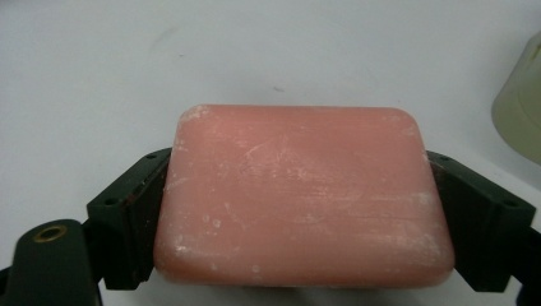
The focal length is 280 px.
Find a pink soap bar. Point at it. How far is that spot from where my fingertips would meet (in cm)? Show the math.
Where the fingertips would meet: pixel (291, 169), depth: about 11.2 cm
Pink soap bar: pixel (301, 205), depth: about 6.8 cm
Forward = object depth - fingertip depth = 6.8 - 11.2 = -4.4 cm
Right of the fingertips: about -0.1 cm
Down from the fingertips: about 0.6 cm
Straight-line distance = sqrt(forward^2 + right^2 + down^2) = sqrt((-4.4)^2 + (-0.1)^2 + 0.6^2) = 4.4 cm
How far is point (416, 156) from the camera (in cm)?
7.6
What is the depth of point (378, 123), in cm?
8.1
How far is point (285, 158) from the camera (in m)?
0.074
